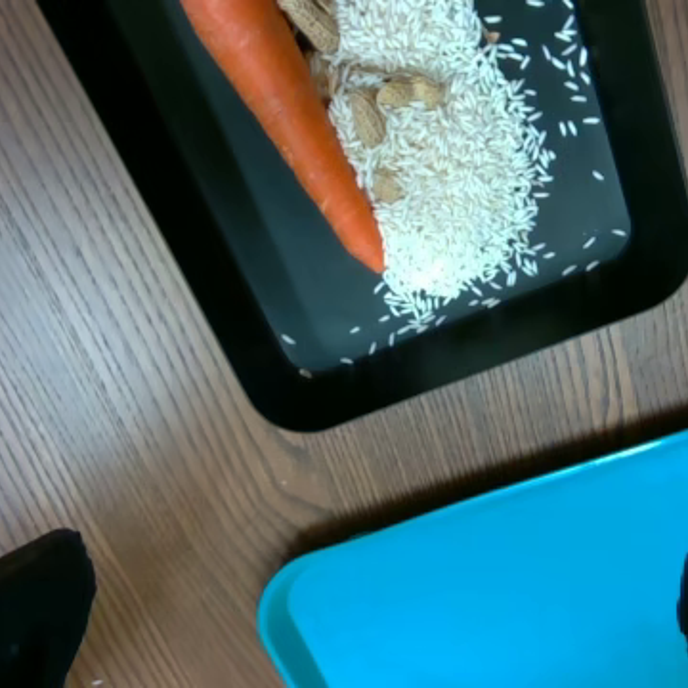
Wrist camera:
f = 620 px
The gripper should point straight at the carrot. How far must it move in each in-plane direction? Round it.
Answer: 5cm to the left and 8cm up
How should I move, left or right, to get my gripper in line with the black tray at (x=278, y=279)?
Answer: left
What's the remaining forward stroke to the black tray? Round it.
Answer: 19cm
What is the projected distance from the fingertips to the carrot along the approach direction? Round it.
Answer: 17cm
